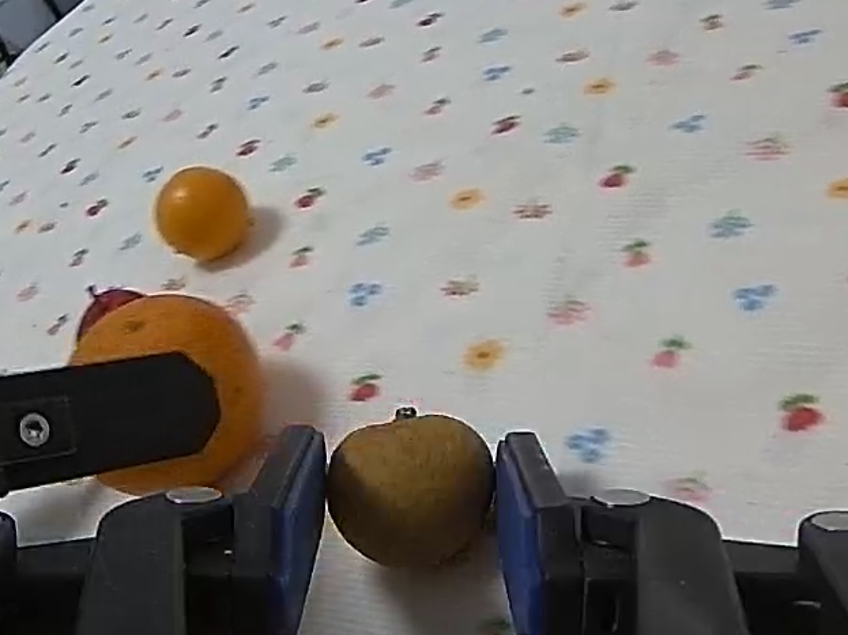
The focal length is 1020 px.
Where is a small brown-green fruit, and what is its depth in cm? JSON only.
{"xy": [414, 479], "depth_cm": 13.3}
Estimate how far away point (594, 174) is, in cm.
23.4
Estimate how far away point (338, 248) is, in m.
0.254
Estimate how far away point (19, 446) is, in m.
0.139
